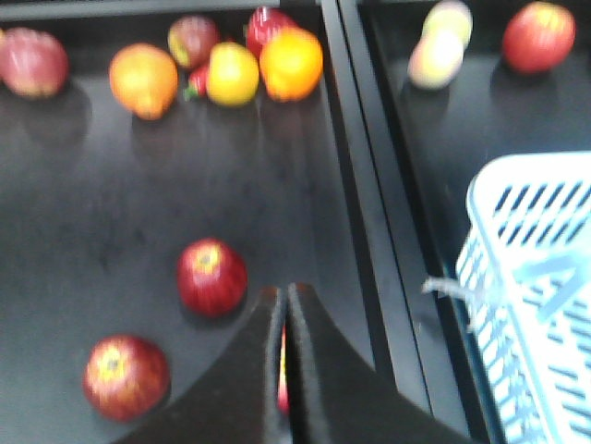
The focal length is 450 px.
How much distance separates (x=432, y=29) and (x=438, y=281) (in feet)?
1.594

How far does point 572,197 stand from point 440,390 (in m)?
0.233

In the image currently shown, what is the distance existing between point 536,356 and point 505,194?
7.10 inches

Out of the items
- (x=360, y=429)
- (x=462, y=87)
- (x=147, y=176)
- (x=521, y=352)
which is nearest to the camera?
(x=360, y=429)

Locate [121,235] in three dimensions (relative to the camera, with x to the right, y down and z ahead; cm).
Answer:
(-20.0, 4.0, 56.0)

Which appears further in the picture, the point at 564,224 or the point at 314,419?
the point at 564,224

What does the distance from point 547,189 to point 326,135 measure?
29.8 centimetres

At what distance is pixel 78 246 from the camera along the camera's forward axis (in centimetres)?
55.1

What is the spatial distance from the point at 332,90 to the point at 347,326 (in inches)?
13.11

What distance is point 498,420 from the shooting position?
1.324 feet

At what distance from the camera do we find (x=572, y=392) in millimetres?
441

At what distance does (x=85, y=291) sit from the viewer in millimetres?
515

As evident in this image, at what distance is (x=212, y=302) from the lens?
17.60 inches

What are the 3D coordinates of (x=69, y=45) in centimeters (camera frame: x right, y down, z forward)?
(-36.7, -26.6, 78.3)

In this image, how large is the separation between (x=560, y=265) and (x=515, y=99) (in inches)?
11.91

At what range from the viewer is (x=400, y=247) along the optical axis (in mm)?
466

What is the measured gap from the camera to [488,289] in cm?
34.8

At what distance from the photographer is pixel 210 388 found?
0.248 ft

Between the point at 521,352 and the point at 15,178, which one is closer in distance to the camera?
the point at 521,352

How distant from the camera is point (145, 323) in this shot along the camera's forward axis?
49.1 cm

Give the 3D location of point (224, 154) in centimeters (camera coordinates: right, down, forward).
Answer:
(-8.5, -6.8, 63.8)

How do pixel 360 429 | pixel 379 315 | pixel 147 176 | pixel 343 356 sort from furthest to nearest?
1. pixel 147 176
2. pixel 379 315
3. pixel 343 356
4. pixel 360 429

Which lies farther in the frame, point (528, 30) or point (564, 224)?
point (528, 30)
